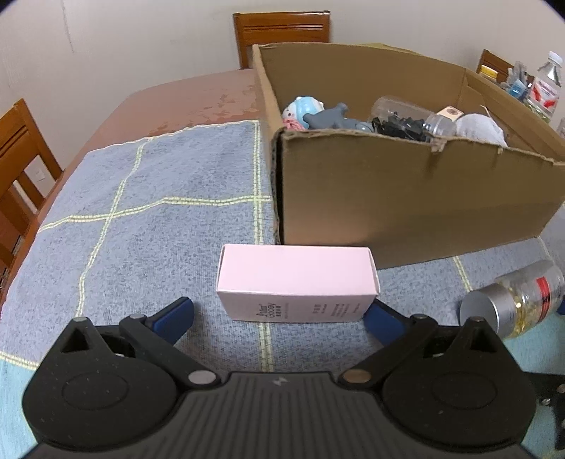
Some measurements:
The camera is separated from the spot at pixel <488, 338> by 70 mm.
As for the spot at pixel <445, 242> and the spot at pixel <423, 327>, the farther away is the spot at pixel <445, 242>.
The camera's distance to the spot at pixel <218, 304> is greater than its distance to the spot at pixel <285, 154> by 66 mm.
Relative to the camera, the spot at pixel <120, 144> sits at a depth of 310 mm.
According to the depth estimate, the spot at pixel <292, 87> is 264 mm from the camera.
